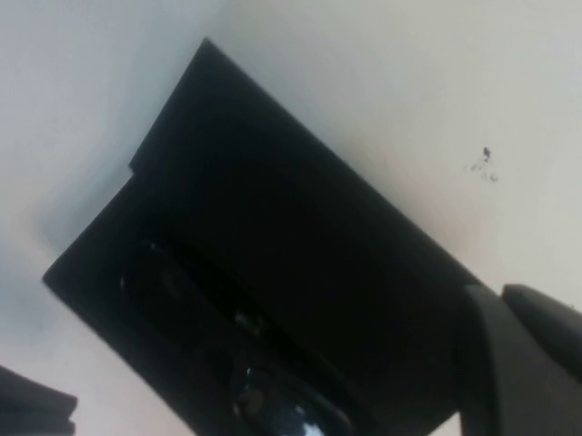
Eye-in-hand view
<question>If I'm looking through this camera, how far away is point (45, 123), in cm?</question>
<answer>Somewhere near 31.2 cm.</answer>
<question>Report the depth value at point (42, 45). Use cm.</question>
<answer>Roughly 31.7 cm.</answer>
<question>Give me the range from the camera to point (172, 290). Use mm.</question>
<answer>Its depth is about 257 mm.</answer>
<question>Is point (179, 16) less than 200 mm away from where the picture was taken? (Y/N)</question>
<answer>N</answer>
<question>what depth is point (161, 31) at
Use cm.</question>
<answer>Point (161, 31) sits about 30.6 cm away.</answer>
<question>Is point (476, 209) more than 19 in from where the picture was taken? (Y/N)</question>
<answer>N</answer>
